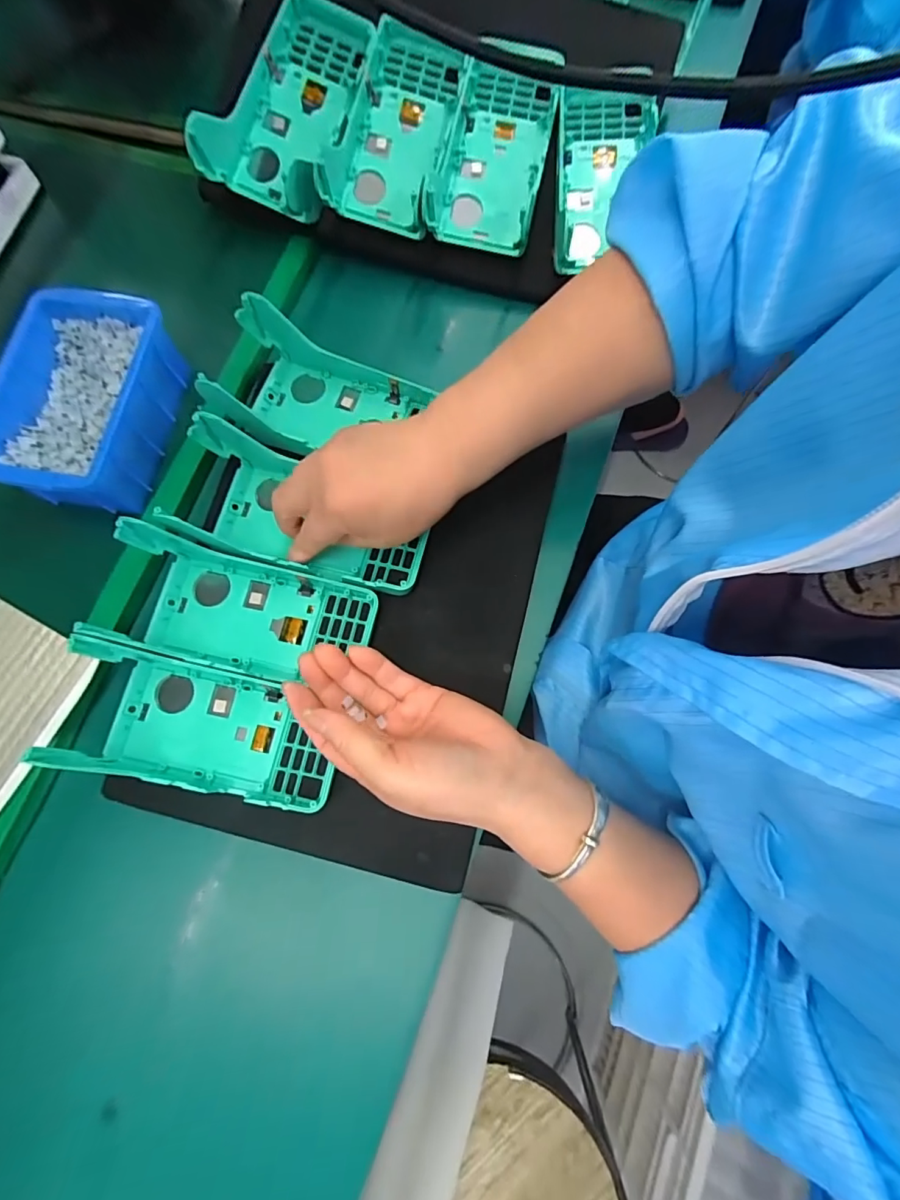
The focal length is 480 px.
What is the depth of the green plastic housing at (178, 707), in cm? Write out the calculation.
Opposite edges: (26, 758), (332, 776)
Actual span ≈ 19.7 cm
Span in pixels = √((332 − 26)² + (776 − 758)²) = 307 px
Depth = focal length × actual span ÷ span in pixels = 480 × 19.7 ÷ 307 = 30.8 cm
